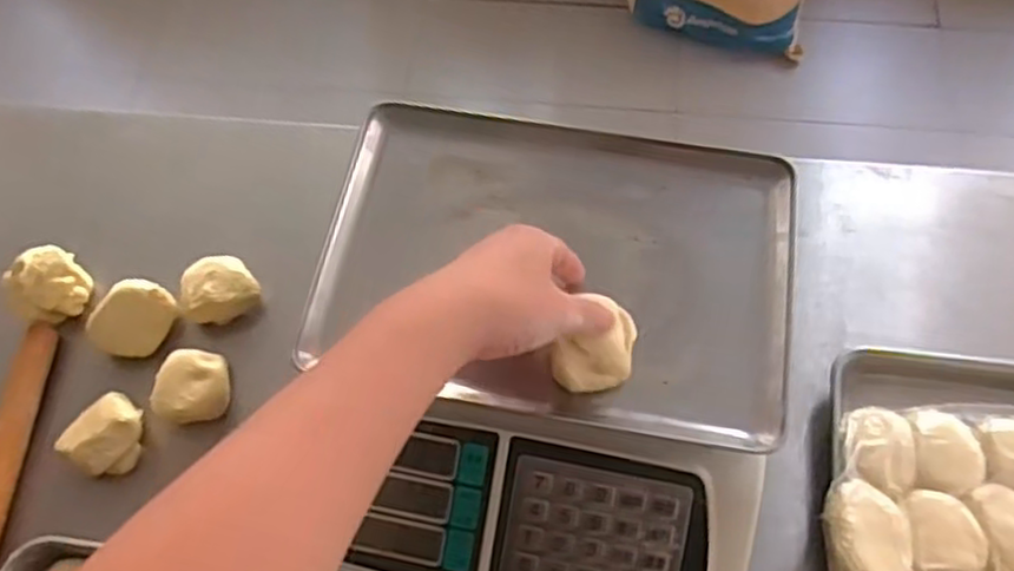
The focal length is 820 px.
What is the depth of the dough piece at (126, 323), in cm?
68.7
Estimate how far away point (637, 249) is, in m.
0.58
